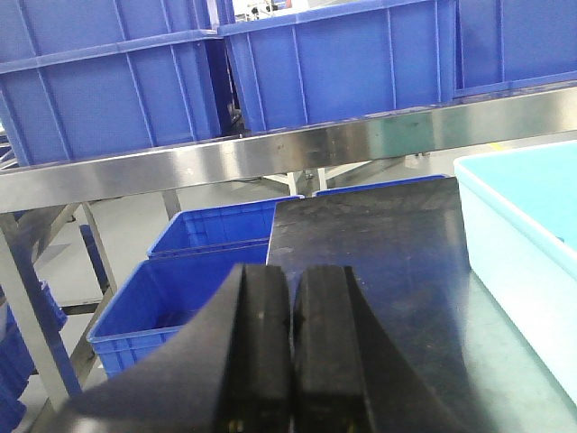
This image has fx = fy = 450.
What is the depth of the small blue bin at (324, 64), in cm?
65.1
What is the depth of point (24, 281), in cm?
72.9
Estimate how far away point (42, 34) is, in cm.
64.2
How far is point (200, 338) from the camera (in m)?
0.082
